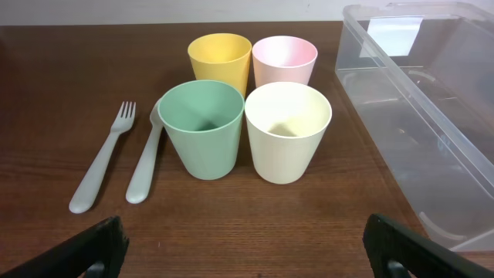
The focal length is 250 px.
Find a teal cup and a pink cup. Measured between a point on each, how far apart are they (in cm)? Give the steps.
Teal cup: pixel (201, 105), depth ≈ 27.0 cm
Pink cup: pixel (283, 53), depth ≈ 32.9 cm
Gap in the image plane ≈ 12.3 cm
Depth gap = 32.9 - 27.0 = 5.9 cm
Straight-line distance = √(gap in the image plane² + depth gap²) = √(12.3² + 5.9²) = 13.6 cm
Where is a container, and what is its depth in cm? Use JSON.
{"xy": [415, 60], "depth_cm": 41.0}
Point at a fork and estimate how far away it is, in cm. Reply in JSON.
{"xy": [86, 192], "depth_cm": 25.2}
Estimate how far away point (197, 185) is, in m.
0.267
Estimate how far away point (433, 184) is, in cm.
22.5
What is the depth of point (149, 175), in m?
0.268
